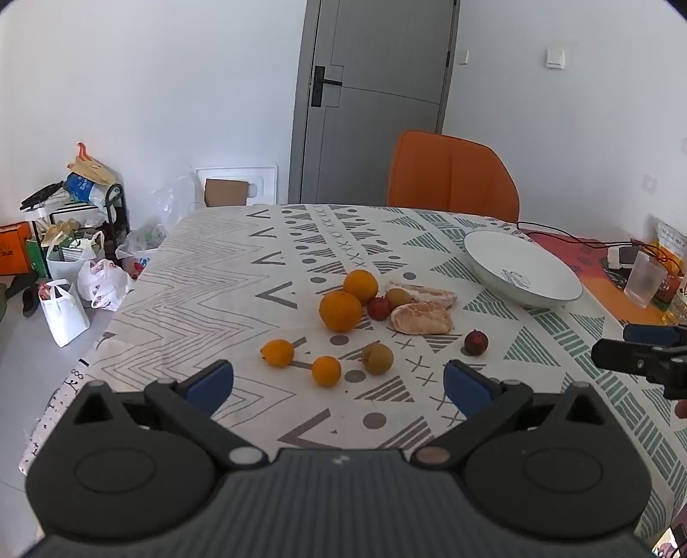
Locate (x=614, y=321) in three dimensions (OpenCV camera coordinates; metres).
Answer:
(0.433, 0.055, 0.364)

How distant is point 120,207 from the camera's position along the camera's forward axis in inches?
57.56

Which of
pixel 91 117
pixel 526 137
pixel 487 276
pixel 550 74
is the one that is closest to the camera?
pixel 487 276

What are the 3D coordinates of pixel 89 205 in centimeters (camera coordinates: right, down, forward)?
(-132.5, -43.1, 125.6)

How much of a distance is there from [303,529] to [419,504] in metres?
0.020

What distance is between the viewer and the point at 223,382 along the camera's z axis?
0.397 feet

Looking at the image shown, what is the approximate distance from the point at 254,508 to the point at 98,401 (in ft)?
0.208

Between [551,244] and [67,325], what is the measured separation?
175.6 cm

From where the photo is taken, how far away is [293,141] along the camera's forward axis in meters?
1.581

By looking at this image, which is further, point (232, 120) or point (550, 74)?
point (232, 120)

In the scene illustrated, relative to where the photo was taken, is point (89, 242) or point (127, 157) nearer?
point (89, 242)

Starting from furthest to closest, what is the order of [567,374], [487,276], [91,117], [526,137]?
1. [91,117]
2. [526,137]
3. [487,276]
4. [567,374]

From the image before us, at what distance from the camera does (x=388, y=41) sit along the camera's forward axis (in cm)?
135.3

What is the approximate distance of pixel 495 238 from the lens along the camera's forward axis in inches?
19.56

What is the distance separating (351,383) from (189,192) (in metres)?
1.512

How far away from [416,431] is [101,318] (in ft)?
5.070

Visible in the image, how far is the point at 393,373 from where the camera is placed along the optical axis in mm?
273

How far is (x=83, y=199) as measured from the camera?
3.992ft

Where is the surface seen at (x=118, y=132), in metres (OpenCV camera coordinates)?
(-1.218, -0.849, 1.285)

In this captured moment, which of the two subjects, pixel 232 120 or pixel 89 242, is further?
pixel 232 120

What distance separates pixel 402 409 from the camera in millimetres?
239

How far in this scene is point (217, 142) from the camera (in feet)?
4.895

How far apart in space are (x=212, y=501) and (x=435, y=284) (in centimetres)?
39.1
